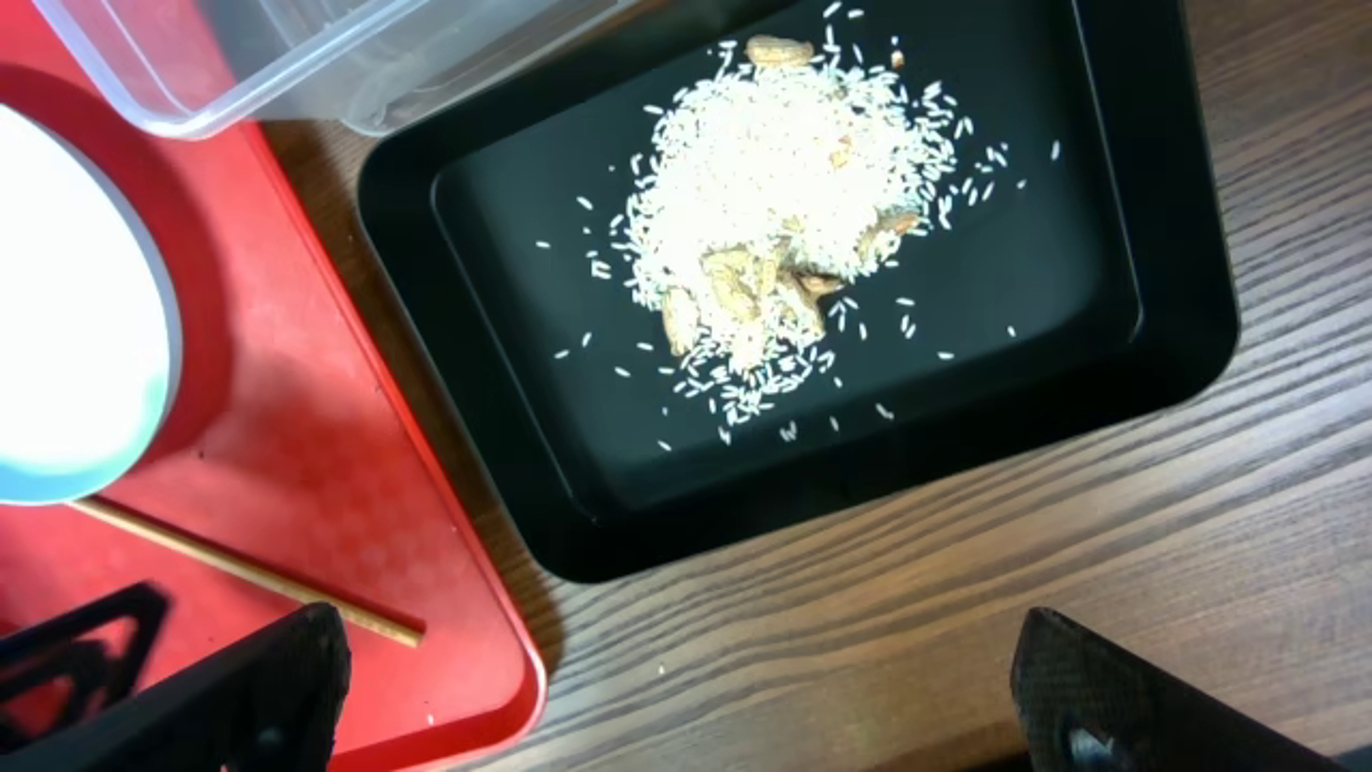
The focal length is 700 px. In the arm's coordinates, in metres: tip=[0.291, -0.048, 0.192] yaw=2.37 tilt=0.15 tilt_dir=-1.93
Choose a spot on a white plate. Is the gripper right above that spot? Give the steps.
White plate: at (88, 301)
Going straight down, the gripper lands at: (713, 333)
Error right in the image ≈ -0.273 m
Error up in the image ≈ 0.009 m
Image right, in the arm's axes = (cos(yaw), sin(yaw)) = (cos(2.37), sin(2.37)) = (-0.717, 0.697)
Image up, in the arm's axes = (-sin(yaw), cos(yaw)) = (-0.697, -0.717)
Move = error right * image right + error up * image up = -0.273 * (-0.717, 0.697) + 0.009 * (-0.697, -0.717) = (0.189, -0.197) m
Goal = tip + move = (0.291, -0.048) + (0.189, -0.197) = (0.480, -0.245) m
Length of the move = sqrt(0.189^2 + (-0.197)^2) = 0.273 m
Lined up (within 0.02 m)? 0.273 >= 0.02, so no
